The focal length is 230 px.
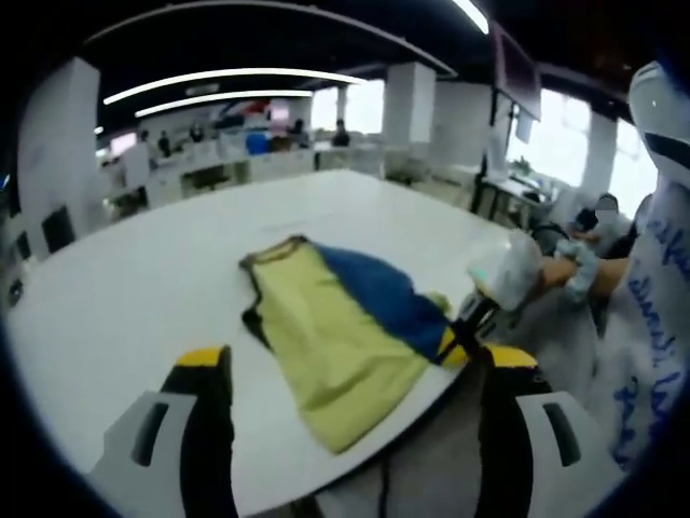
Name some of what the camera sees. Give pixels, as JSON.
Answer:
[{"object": "large white oval desk", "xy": [129, 291]}]

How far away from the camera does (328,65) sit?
13.069 feet

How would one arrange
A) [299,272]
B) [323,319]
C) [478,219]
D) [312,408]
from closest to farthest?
[312,408] → [323,319] → [299,272] → [478,219]

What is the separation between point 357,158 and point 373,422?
274.2cm

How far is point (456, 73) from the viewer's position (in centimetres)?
338.3

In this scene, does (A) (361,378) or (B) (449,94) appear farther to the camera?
(B) (449,94)

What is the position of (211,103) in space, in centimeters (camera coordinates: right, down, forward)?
(-356.7, -377.6, 398.9)

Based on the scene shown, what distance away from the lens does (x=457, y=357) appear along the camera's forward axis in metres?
0.263

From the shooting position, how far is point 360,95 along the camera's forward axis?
181.62 inches

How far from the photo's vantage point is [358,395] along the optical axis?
0.237 m

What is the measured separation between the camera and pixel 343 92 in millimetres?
4857

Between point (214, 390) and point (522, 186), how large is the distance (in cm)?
128.1

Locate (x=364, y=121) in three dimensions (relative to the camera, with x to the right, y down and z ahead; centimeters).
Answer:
(25.3, -310.9, 476.4)

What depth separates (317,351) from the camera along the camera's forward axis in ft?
0.915

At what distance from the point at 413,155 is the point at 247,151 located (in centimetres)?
263.4

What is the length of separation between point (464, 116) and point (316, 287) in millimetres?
5021

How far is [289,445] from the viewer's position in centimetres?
17.9

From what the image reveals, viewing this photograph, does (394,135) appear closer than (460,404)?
No
